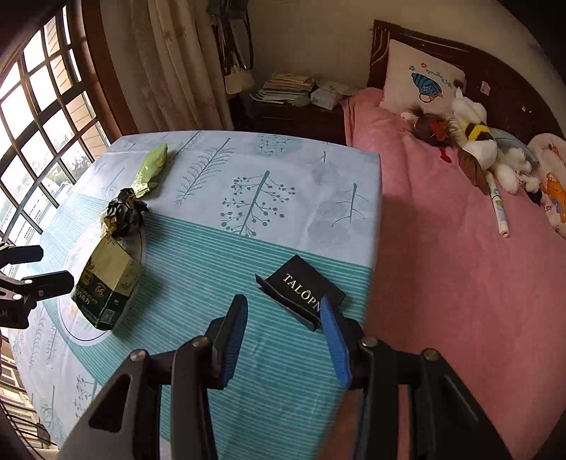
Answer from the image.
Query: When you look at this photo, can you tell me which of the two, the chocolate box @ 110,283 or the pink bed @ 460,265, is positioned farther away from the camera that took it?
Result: Seen from the camera, of the chocolate box @ 110,283 and the pink bed @ 460,265 the further one is the pink bed.
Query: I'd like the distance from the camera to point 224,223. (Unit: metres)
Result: Point 224,223 is at a depth of 0.239 m.
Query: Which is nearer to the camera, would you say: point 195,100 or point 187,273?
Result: Of point 195,100 and point 187,273, the camera is closer to point 187,273.
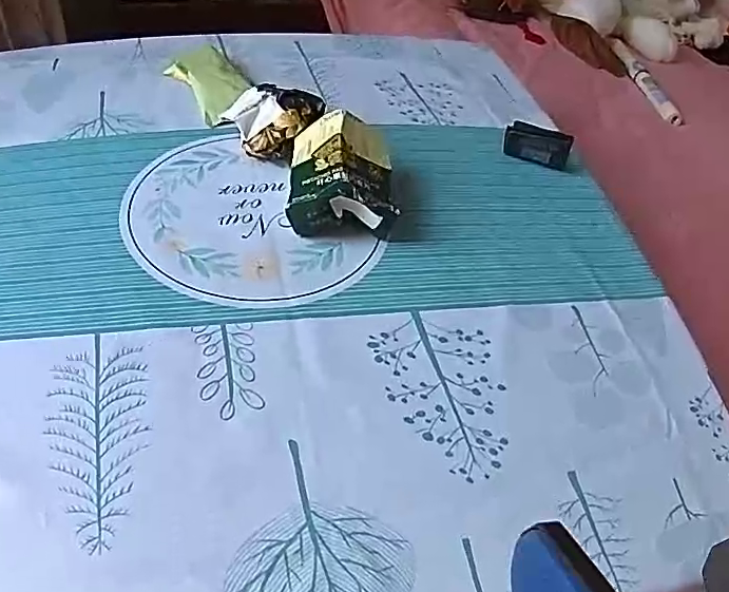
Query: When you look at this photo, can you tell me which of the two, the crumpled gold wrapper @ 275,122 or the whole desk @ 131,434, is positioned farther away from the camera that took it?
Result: Seen from the camera, of the crumpled gold wrapper @ 275,122 and the whole desk @ 131,434 the further one is the crumpled gold wrapper.
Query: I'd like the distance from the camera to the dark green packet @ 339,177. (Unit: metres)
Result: The dark green packet @ 339,177 is at a depth of 0.456 m.
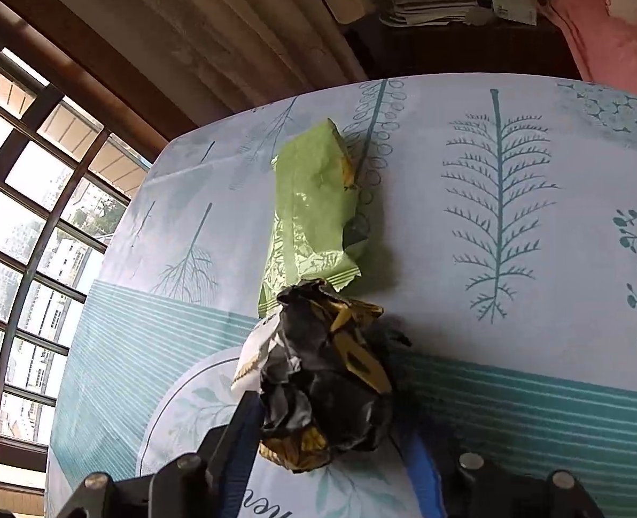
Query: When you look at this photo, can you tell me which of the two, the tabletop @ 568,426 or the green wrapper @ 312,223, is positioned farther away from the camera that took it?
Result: Seen from the camera, of the tabletop @ 568,426 and the green wrapper @ 312,223 the further one is the green wrapper.
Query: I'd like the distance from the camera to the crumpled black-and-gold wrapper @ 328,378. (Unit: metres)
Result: The crumpled black-and-gold wrapper @ 328,378 is at a depth of 0.096 m.
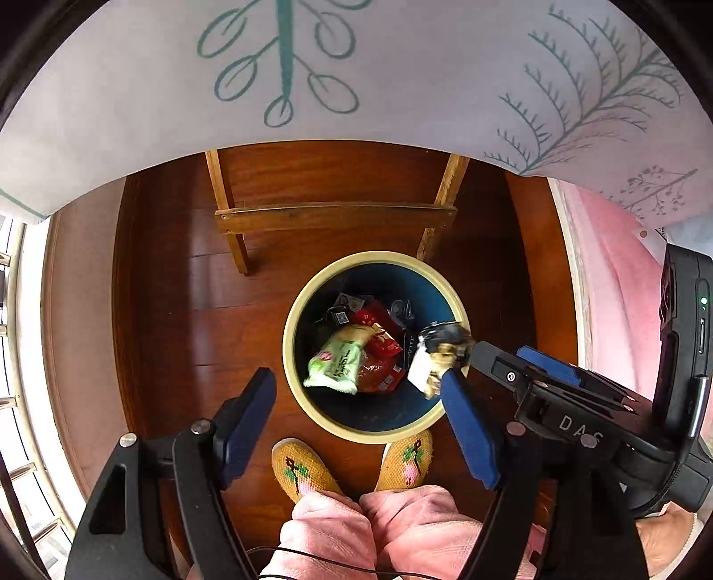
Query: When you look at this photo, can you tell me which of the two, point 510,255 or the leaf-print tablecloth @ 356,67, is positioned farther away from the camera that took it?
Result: Seen from the camera, of point 510,255 and the leaf-print tablecloth @ 356,67 the further one is point 510,255.
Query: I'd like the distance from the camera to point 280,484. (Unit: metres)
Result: Point 280,484 is at a depth of 0.488 m.
